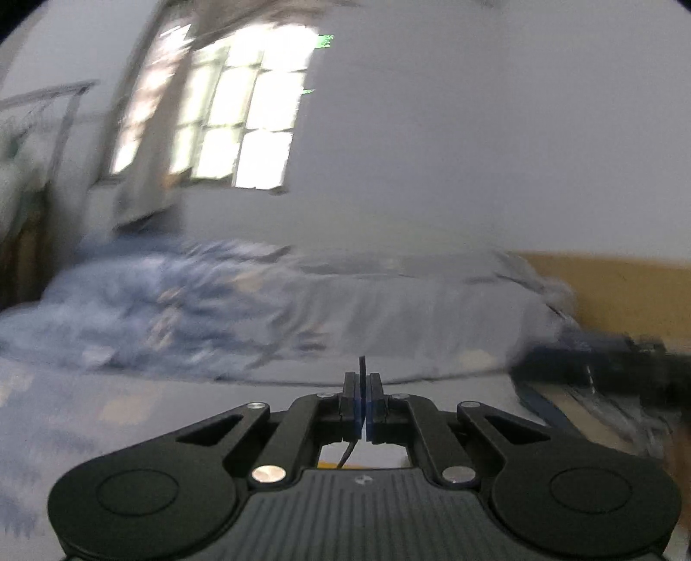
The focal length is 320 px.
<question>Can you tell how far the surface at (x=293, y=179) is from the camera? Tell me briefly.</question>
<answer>It's about 133.7 centimetres away.</answer>
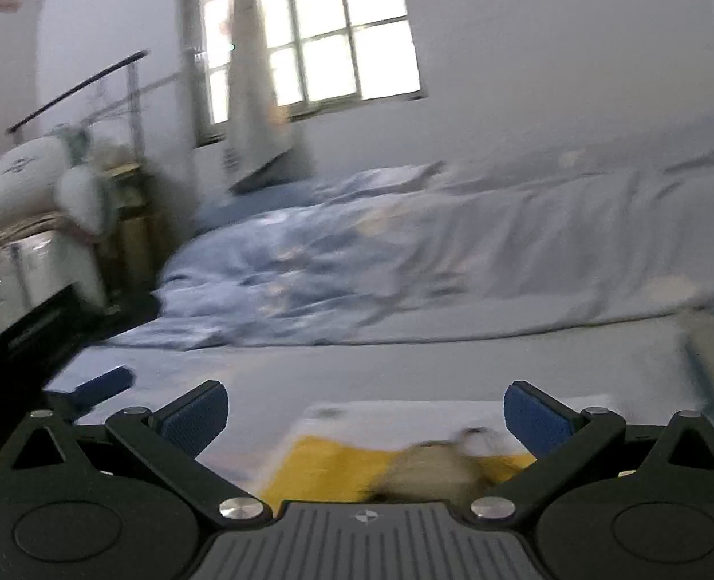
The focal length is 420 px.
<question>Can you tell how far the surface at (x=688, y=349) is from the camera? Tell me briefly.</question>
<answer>It's about 41.5 centimetres away.</answer>
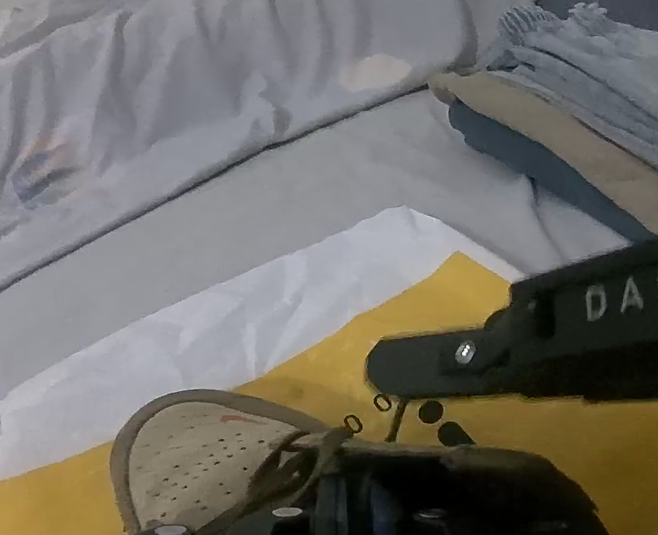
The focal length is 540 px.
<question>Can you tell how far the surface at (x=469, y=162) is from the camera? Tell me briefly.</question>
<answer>It's about 49.2 centimetres away.</answer>
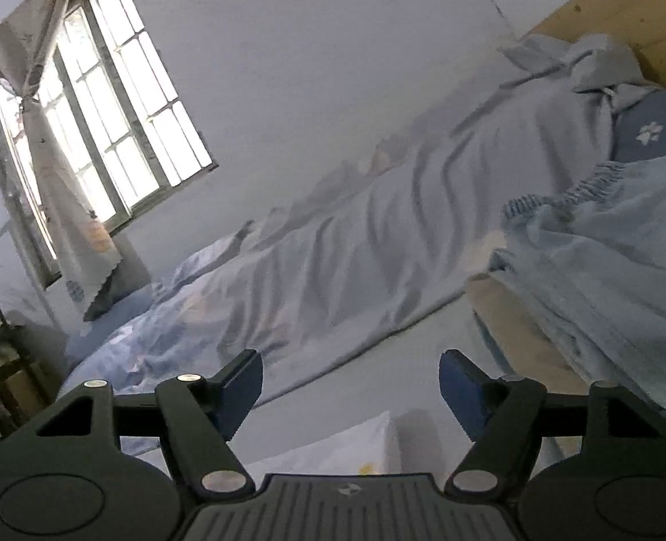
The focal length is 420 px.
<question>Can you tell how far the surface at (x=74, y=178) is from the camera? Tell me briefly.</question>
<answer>It's about 142.1 centimetres away.</answer>
